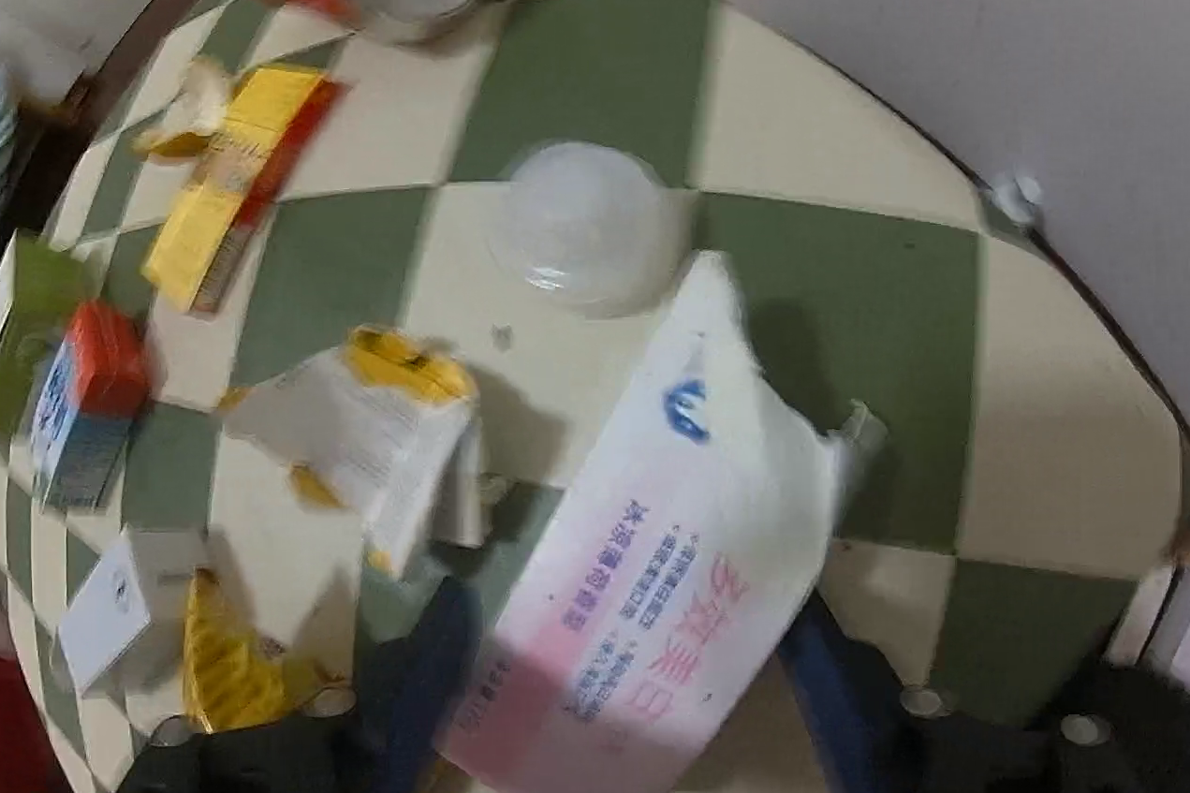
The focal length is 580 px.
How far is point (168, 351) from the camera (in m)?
0.183
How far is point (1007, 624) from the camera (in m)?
0.114
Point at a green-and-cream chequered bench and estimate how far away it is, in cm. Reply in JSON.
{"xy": [893, 290], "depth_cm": 12.9}
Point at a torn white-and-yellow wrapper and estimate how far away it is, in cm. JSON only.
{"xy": [387, 430], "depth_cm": 13.7}
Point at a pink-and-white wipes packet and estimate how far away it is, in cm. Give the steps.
Pixel: (668, 551)
Opposite edges: (561, 497), (787, 631)
Span in pixels = √((787 − 561)² + (631 − 497)²) = 263 px
Actual span ≈ 4.7 cm
Depth = focal length × actual span / span in pixels = 580 × 4.7 / 263 = 10.4 cm
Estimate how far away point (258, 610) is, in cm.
15.9
